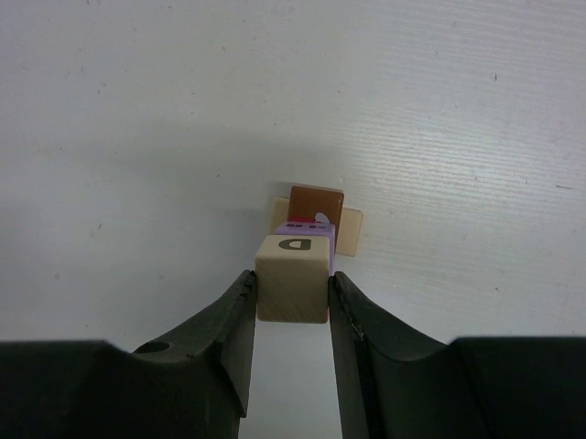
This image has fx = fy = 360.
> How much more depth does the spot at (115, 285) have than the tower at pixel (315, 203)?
6.2 centimeters
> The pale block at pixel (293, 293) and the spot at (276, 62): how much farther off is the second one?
8.6 centimeters
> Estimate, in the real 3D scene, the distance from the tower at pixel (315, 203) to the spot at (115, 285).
16.9 centimeters
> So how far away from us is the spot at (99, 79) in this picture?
24.4 centimeters
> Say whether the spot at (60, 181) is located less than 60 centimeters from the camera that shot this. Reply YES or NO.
YES
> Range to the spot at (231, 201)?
24.8 centimeters
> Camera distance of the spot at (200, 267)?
25.7 centimeters
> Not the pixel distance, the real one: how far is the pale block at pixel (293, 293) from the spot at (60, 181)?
21.3 centimeters
